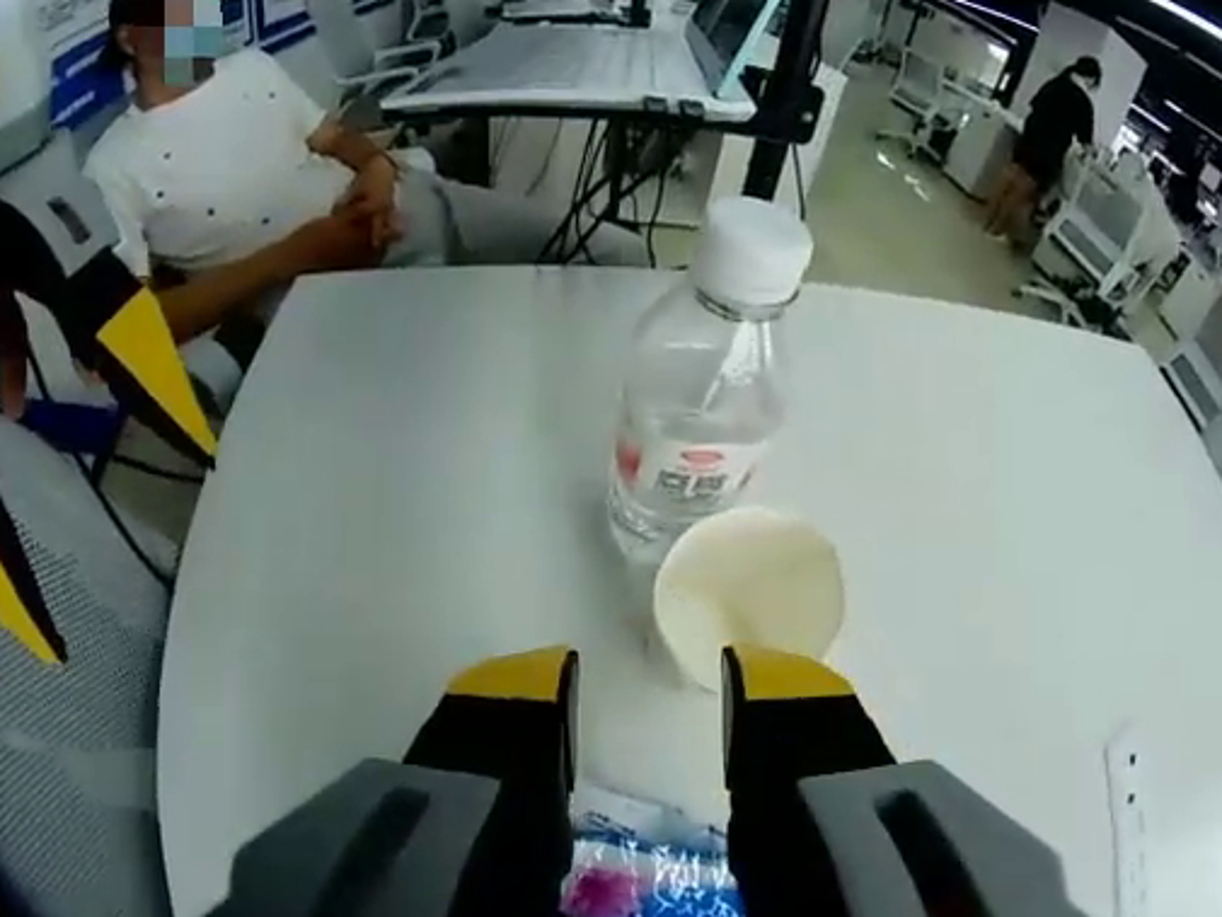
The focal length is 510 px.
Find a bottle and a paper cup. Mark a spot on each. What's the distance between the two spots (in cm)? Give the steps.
Bottle: pixel (700, 417), depth ≈ 15.8 cm
Paper cup: pixel (753, 579), depth ≈ 19.6 cm
Offset in the image plane ≈ 7.1 cm
Depth offset = 19.6 − 15.8 = 3.8 cm
Straight-line distance = √(offset in the image plane² + depth offset²) = √(7.1² + 3.8²) = 8.1 cm
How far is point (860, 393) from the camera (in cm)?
35.3
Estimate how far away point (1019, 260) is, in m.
2.543
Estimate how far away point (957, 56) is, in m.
3.123
